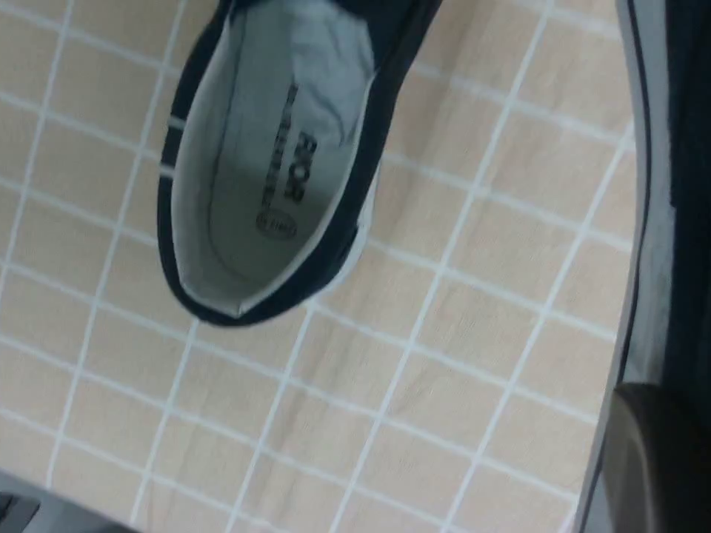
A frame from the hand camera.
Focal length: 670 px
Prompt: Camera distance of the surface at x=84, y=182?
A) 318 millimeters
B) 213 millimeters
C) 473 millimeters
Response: A)

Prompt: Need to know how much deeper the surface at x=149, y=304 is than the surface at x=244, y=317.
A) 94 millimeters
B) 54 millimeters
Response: A)

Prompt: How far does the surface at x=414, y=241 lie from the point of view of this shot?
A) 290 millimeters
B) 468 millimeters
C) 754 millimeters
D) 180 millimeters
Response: A)

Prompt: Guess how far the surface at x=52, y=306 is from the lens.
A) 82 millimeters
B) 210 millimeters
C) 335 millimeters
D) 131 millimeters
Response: C)

